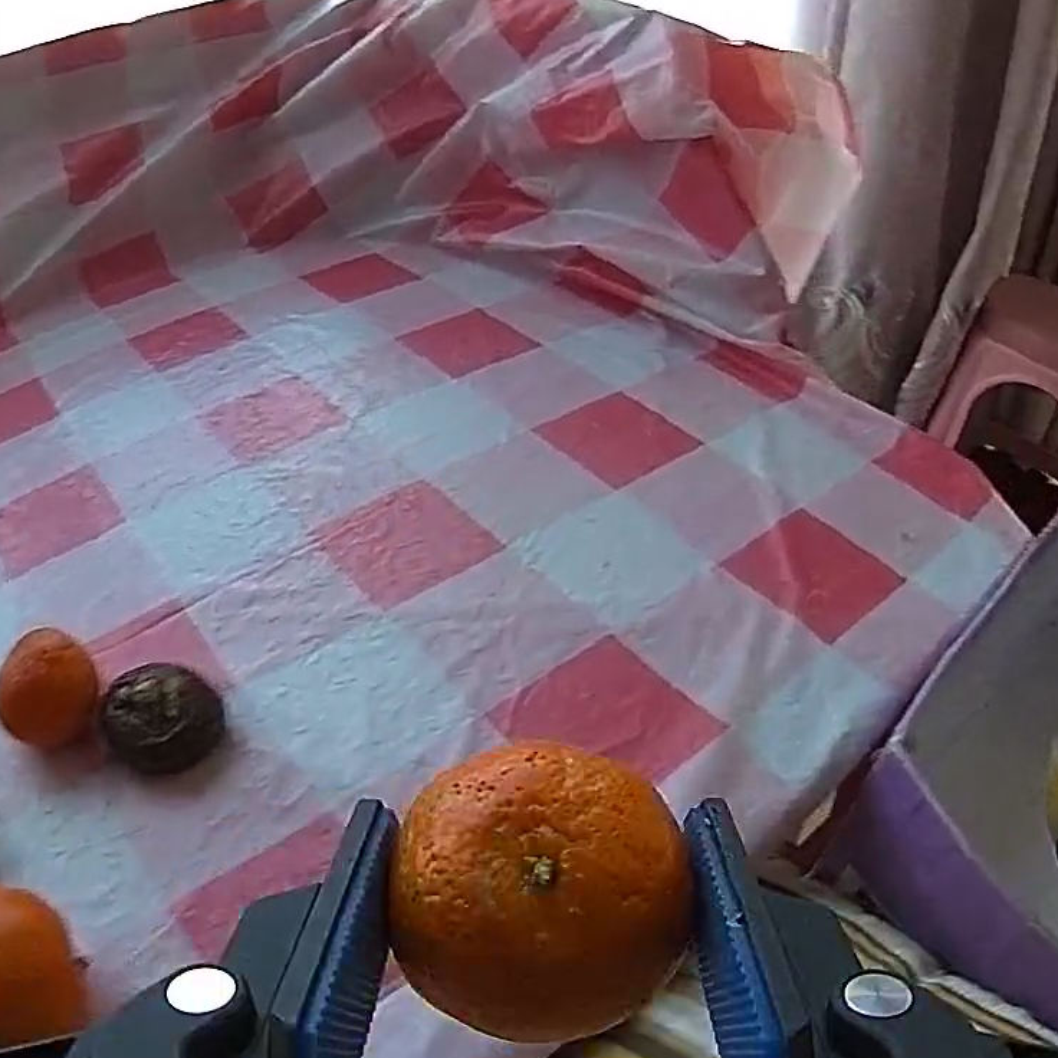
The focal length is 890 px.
Prompt: Dragging a cursor across the photo from the left edge to the right edge, which would it pass first, the dark fruit @ (158, 715) or the orange @ (541, 863)? Return JSON.
Response: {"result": "the dark fruit"}

Prompt: From the camera, which is not to the left of the other, the orange @ (541, 863) or the dark fruit @ (158, 715)? Return JSON.
Response: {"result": "the orange"}

Prompt: Suppose the orange @ (541, 863) and the dark fruit @ (158, 715) were aligned directly in front of the lens, one behind the other. Which would be hidden, the dark fruit @ (158, 715) or the orange @ (541, 863)? Return JSON.
Response: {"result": "the dark fruit"}

Prompt: Adding atmospheric haze in post, where far objects fade toward gray, which of the dark fruit @ (158, 715) or the orange @ (541, 863) would keep more of its original color? Return JSON.
Response: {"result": "the orange"}

Prompt: If you stood in front of the camera, facing it, which way, right or left, would you turn your head to look straight at the red-and-white checked plastic cloth @ (341, 357)? Return JSON.
Response: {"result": "right"}

